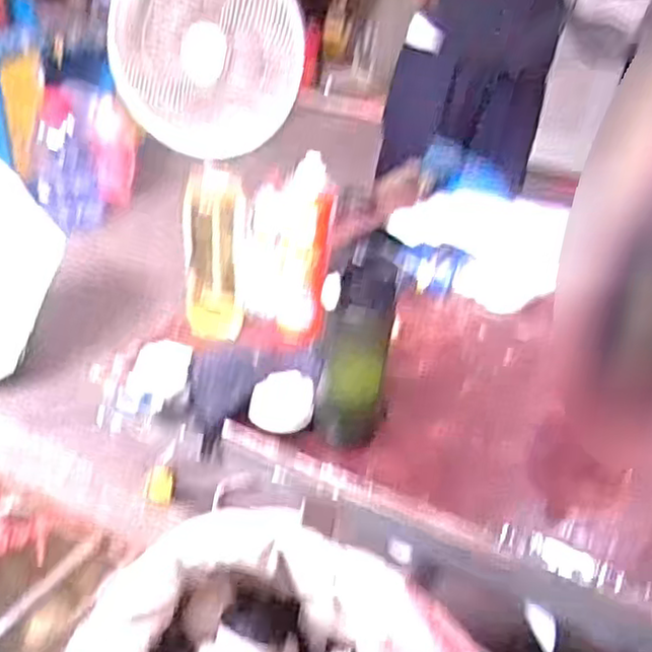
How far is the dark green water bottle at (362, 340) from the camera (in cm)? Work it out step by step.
Edge pixels: (371, 232), (348, 450)
Actual size ≈ 22.9 cm
Size in the image = √((371 − 348)² + (450 − 232)²) = 219 px
Focal length ≈ 700 px
Distance = focal length × actual size / size in the image = 700 × 22.9 / 219 = 73.2 cm
